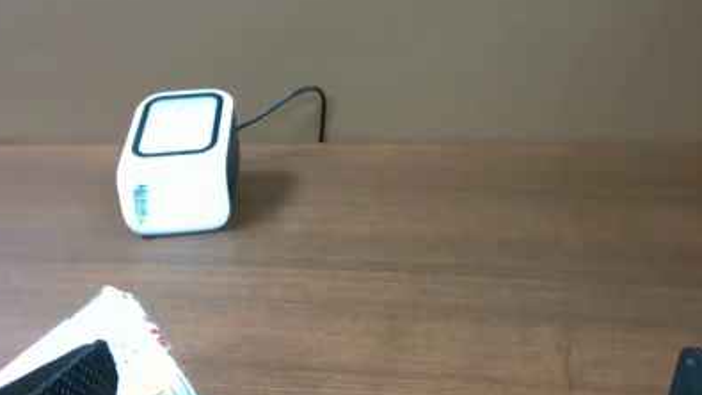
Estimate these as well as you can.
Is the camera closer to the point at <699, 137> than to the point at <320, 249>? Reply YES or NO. NO
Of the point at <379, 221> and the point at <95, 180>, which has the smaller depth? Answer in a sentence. In the depth comparison of the point at <379, 221> and the point at <95, 180>, the closer one is the point at <379, 221>.
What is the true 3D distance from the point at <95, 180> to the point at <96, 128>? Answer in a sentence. Between the point at <95, 180> and the point at <96, 128>, the distance is 11.6 cm.
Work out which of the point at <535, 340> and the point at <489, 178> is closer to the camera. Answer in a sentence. Of the point at <535, 340> and the point at <489, 178>, nearest the camera position is the point at <535, 340>.
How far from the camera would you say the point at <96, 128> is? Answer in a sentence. The camera sees the point at <96, 128> at a depth of 69.6 cm.
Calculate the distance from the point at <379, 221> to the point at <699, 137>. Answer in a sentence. The vector from the point at <379, 221> to the point at <699, 137> has a length of 36.9 cm.
